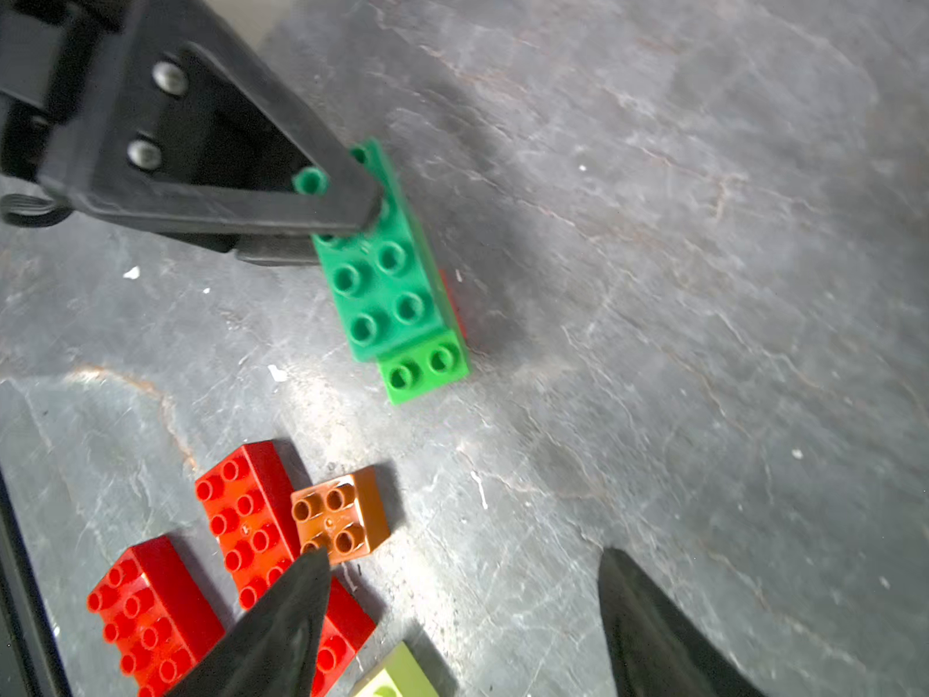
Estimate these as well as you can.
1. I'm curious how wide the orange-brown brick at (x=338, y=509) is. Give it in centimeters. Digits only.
3.7
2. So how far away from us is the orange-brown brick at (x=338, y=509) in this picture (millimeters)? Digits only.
161
